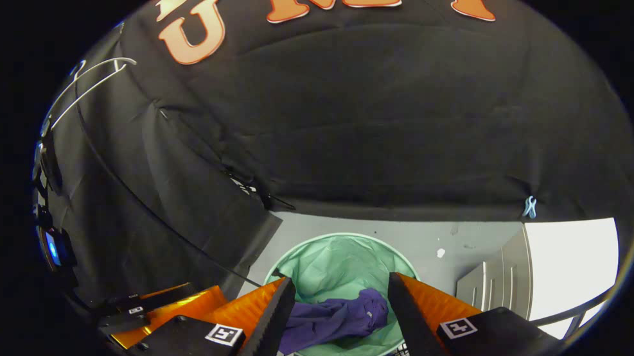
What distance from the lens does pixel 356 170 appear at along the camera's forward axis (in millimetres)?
861

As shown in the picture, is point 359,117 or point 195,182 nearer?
point 359,117

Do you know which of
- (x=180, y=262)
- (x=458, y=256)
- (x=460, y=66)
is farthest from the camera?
(x=180, y=262)

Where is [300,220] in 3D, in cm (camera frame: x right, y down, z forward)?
(-9.7, 28.3, 119.1)

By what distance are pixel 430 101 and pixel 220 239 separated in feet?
3.821

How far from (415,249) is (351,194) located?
44.0cm

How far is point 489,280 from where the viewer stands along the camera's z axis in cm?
36.6

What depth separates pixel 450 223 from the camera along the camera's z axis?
0.861 m

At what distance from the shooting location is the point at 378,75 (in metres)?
0.540

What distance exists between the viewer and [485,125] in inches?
21.17

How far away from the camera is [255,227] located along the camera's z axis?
1.153 metres

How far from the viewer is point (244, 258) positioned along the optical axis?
105.9 centimetres

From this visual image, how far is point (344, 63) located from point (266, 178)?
74.3cm

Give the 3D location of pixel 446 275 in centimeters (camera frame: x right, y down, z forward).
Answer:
(56.0, 47.4, 67.1)

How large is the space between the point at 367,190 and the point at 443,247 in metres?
0.486

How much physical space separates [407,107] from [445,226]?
69.4cm

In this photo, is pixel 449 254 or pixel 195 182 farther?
pixel 195 182

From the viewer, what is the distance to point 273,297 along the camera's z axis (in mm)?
111

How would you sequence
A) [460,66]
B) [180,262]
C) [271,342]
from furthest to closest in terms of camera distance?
[180,262] > [460,66] > [271,342]

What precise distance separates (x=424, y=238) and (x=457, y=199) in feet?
0.894

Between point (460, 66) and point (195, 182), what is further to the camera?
point (195, 182)

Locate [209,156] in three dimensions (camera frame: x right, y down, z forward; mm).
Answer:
(-561, -134, 965)

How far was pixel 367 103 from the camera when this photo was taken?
2.053ft
